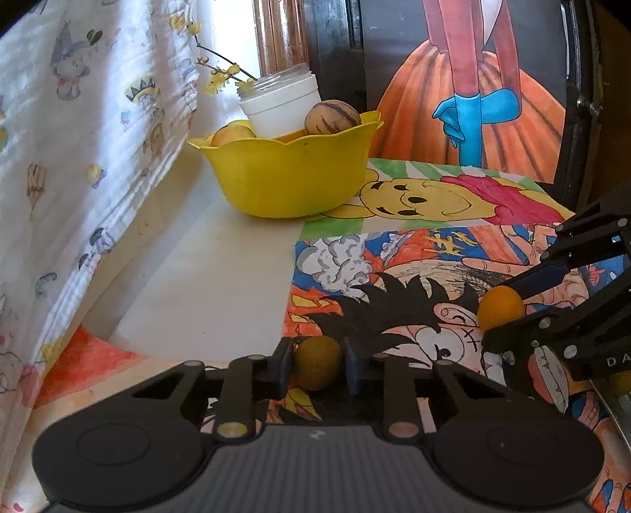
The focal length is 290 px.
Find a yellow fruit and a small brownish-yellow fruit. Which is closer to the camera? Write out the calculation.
Yellow fruit: pixel (231, 134), depth: about 27.2 cm
Small brownish-yellow fruit: pixel (318, 361), depth: about 13.8 cm
Depths: 13.8 < 27.2
Closer to the camera: small brownish-yellow fruit
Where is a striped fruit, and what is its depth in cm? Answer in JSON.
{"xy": [332, 118], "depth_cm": 22.6}
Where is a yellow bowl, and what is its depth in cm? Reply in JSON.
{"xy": [292, 178], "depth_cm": 25.6}
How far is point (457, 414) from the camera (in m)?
0.061
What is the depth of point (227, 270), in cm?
24.7
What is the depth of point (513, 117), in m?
0.546
